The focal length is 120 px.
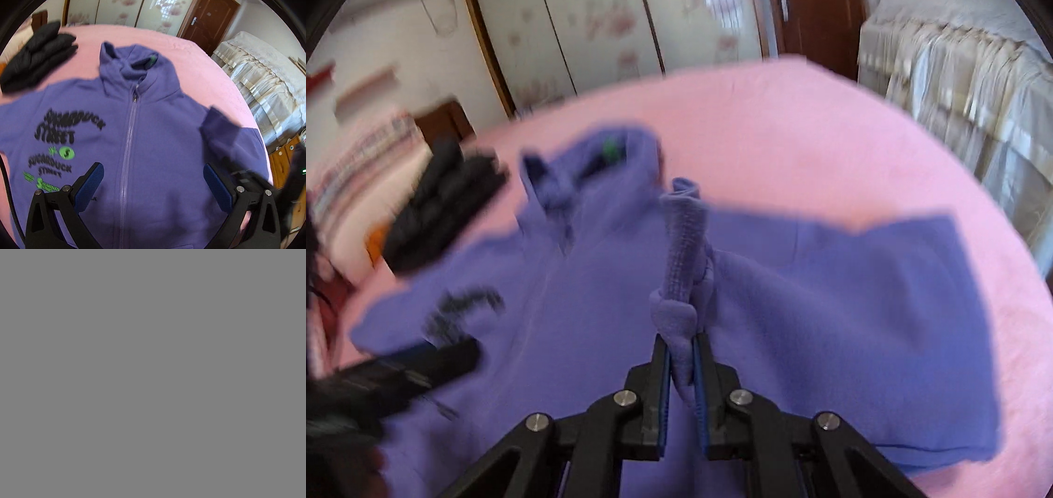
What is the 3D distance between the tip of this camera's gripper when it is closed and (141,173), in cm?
5.9

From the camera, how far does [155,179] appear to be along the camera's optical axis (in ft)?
0.578

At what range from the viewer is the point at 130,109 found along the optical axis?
0.235 meters

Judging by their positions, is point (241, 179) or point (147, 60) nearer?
point (241, 179)

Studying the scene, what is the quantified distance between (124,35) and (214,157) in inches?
32.97

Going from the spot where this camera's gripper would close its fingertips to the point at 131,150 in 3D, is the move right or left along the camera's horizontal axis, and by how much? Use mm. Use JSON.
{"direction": "left", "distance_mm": 35}

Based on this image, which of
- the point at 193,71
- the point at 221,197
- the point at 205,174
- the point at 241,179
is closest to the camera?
the point at 221,197

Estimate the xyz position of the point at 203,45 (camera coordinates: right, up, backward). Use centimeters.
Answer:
(106.9, 178.6, -182.1)

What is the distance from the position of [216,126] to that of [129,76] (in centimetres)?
23.3

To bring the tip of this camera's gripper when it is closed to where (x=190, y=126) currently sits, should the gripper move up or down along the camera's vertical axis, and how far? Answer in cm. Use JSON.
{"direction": "up", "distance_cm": 4.4}

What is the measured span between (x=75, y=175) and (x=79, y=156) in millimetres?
31

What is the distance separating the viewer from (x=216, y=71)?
22.58 inches

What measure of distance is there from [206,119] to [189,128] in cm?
4.3

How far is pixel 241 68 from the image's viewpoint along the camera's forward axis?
830 millimetres

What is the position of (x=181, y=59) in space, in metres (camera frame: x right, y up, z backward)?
(0.142, 0.348, -0.490)

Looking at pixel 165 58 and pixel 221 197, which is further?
pixel 165 58

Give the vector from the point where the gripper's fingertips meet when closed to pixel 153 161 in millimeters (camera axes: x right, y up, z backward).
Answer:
(2, -17, -61)

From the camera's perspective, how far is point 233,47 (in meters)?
0.941

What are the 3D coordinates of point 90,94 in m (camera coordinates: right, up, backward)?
(-0.138, 0.081, -0.228)

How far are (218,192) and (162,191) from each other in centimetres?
11.2

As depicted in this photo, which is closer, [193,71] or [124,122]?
[124,122]

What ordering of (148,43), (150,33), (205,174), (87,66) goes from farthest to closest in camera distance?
(150,33) > (148,43) > (87,66) > (205,174)

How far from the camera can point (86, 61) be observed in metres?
0.302

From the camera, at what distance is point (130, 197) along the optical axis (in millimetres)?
152

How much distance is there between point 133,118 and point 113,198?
0.149 metres

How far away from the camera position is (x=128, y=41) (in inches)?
19.76

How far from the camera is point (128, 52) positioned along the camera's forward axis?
1.023 feet
